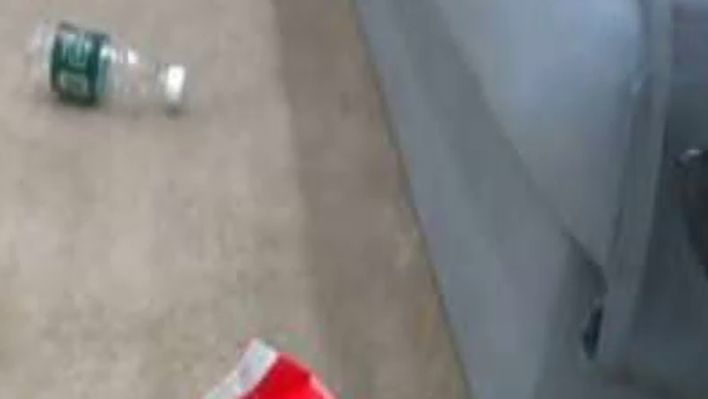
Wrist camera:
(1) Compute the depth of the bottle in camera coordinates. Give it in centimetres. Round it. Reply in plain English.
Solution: The depth at the bottle is 96 centimeters.
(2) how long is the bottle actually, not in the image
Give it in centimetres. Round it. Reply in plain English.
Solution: In real life, the bottle is about 18 centimeters long.
